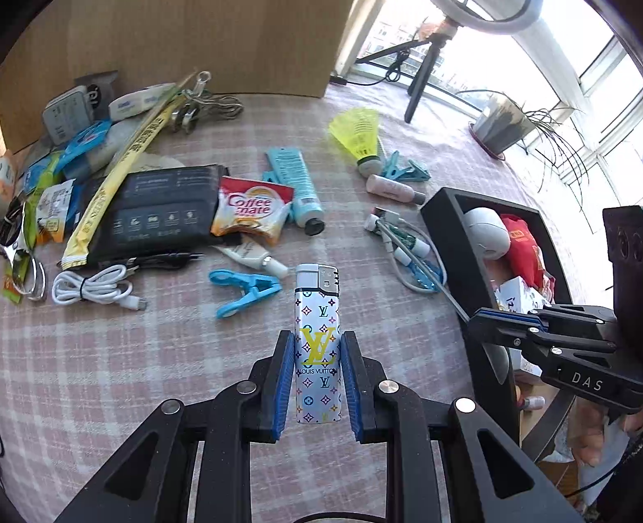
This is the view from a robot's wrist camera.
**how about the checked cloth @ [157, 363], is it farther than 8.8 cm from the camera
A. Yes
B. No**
A

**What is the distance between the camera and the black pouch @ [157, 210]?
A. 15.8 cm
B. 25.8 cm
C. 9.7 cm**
A

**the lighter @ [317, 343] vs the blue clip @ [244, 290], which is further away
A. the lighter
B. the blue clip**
B

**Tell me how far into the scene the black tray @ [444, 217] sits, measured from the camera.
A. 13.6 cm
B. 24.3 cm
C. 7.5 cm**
B

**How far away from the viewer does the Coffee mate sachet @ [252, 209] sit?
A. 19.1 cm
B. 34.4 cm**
A

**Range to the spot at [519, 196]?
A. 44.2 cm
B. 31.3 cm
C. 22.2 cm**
A

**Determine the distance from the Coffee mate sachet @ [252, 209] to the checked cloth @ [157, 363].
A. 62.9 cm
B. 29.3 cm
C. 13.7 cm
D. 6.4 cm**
C

